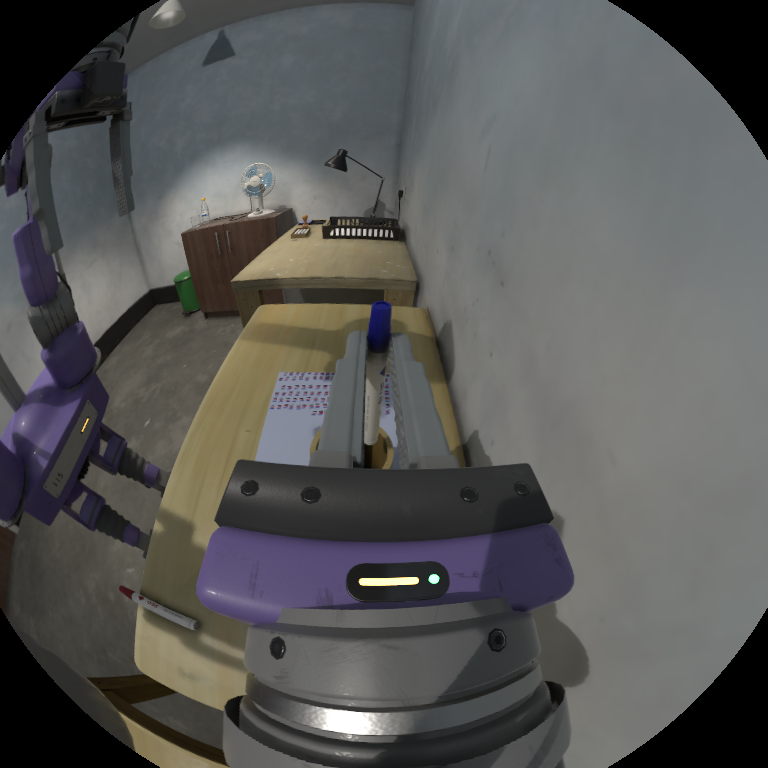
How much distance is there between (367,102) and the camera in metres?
1.133

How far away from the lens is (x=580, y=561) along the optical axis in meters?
0.121

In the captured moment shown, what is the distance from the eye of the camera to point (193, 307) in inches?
77.66

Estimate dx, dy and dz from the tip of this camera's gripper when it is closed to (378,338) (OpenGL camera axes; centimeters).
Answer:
(0.1, 0.1, 1.4)

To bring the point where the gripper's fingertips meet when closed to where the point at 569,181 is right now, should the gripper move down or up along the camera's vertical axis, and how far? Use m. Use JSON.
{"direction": "up", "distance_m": 0.134}

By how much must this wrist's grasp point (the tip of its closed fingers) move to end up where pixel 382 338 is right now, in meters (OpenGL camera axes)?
(0.003, 0.001, 0.014)

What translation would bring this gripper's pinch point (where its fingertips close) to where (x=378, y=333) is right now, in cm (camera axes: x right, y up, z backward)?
(0.1, 0.3, 1.7)

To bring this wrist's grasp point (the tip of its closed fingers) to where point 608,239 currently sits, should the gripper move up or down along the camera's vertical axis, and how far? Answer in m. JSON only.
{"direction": "up", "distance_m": 0.068}

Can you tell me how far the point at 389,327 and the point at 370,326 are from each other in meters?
0.011

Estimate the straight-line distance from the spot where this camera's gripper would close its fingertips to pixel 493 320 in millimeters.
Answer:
196

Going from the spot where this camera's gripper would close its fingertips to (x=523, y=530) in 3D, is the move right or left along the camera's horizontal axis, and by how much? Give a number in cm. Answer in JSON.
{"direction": "right", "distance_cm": 3.5}

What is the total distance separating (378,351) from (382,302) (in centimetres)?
2.9

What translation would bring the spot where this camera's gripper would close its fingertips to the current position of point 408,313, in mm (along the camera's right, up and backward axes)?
(64, 148, -472)

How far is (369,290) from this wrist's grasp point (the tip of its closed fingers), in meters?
1.237

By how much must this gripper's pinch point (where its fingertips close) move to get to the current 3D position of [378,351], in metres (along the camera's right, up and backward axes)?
(0.000, -0.006, 0.008)

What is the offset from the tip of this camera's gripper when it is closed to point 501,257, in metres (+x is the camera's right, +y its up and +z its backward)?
(0.140, 0.122, -0.101)

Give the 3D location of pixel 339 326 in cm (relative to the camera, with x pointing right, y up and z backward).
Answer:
(-9.8, 12.7, -57.7)

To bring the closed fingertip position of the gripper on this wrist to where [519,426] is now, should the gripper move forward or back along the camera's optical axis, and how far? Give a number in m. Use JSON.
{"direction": "forward", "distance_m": 0.070}

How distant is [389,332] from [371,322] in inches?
0.48

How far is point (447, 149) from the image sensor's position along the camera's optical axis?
0.417 m
